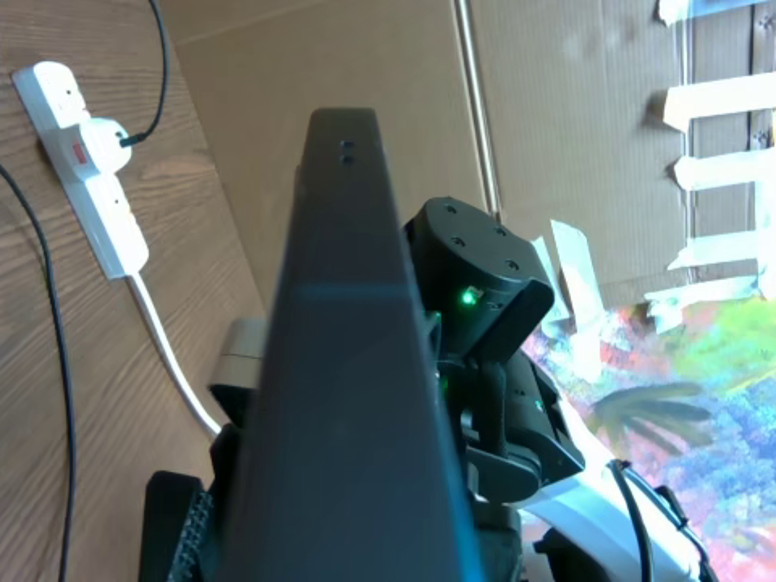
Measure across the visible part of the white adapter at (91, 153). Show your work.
Actual size ≈ 20.3 cm
Opposite edges: (48, 62), (143, 264)
Size in the image = √((143 − 48)² + (264 − 62)²) = 223 px
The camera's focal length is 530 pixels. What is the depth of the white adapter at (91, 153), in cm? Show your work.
Depth = focal length × actual size / size in the image = 530 × 20.3 / 223 = 48.2 cm
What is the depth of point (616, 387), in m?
1.043
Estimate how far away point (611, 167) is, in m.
0.864
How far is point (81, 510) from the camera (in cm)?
43.1
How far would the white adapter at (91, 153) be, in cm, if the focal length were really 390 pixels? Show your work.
Depth = focal length × actual size / size in the image = 390 × 20.3 / 223 = 35.5 cm
